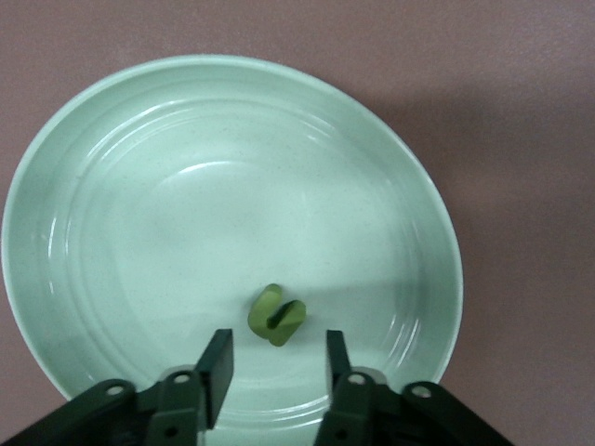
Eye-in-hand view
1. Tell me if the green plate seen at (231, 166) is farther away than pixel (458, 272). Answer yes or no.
Yes.
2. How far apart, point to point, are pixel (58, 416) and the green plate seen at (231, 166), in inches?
Roughly 4.2 inches in a straight line.
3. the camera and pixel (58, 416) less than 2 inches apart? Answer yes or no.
No.
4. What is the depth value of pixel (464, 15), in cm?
The depth is 13.8 centimeters.
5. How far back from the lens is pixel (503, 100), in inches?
About 5.7 inches.
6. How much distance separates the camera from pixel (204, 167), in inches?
6.4 inches, roughly.
